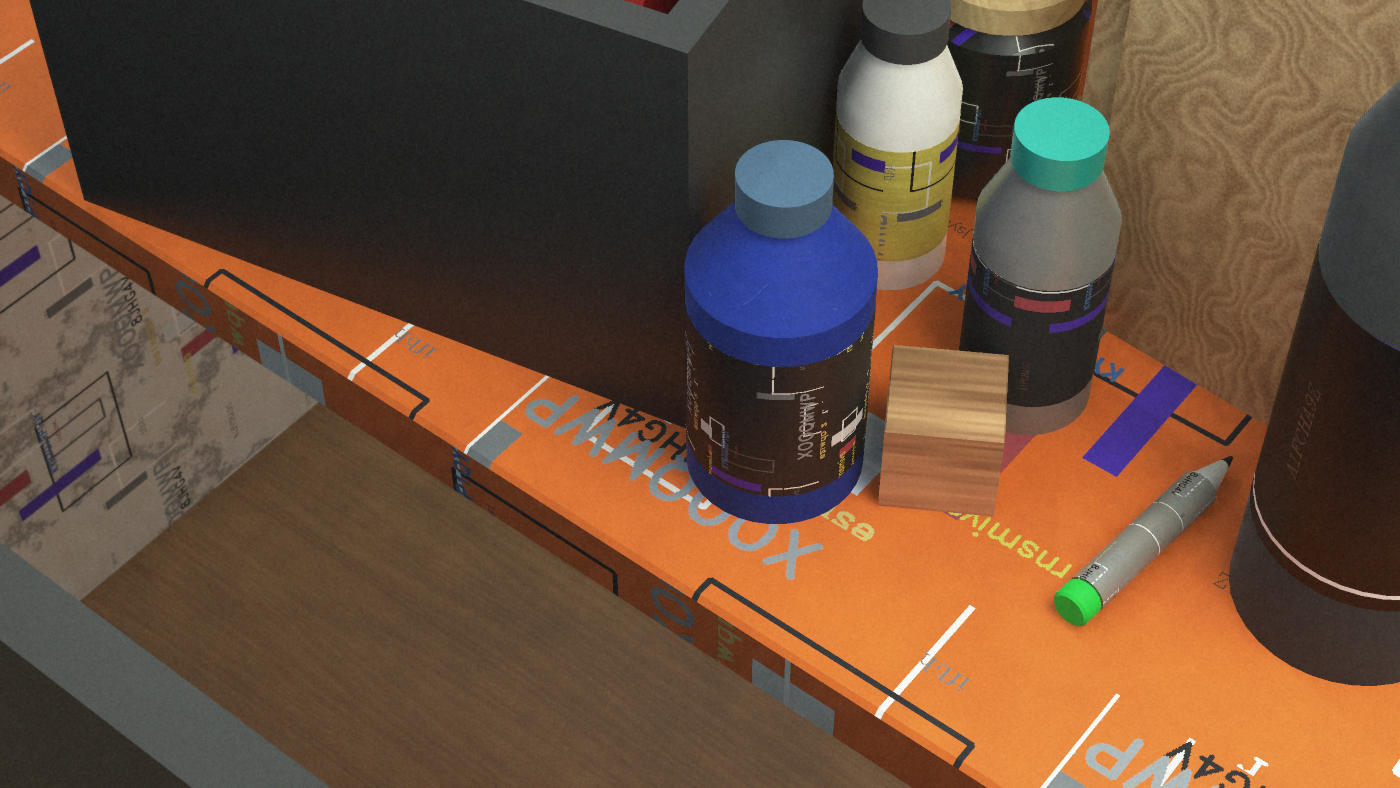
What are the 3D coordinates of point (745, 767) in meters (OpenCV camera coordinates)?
(0.033, 0.275, 1.707)

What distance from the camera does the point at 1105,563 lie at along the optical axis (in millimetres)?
754

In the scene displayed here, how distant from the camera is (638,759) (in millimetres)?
1711

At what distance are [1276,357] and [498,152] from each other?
27.2cm

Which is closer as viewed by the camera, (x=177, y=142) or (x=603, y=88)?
(x=603, y=88)

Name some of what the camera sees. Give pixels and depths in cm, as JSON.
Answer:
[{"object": "marker", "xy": [1139, 543], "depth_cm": 76.0}, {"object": "cube", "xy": [944, 430], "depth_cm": 75.9}]

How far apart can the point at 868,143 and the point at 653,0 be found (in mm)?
141

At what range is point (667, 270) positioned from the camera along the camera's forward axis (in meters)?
0.756

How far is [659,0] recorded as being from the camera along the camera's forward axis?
90.9 cm

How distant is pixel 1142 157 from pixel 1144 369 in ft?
0.289

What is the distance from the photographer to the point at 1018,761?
720mm

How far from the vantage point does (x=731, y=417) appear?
74.8cm

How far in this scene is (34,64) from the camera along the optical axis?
941mm

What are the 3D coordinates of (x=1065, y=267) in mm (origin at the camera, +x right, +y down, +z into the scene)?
(118, -41, 747)

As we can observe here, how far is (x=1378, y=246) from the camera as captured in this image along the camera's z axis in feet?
2.022

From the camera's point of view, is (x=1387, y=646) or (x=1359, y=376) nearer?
(x=1359, y=376)

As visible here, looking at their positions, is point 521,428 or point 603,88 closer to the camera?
point 603,88

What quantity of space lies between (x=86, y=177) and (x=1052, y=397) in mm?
371
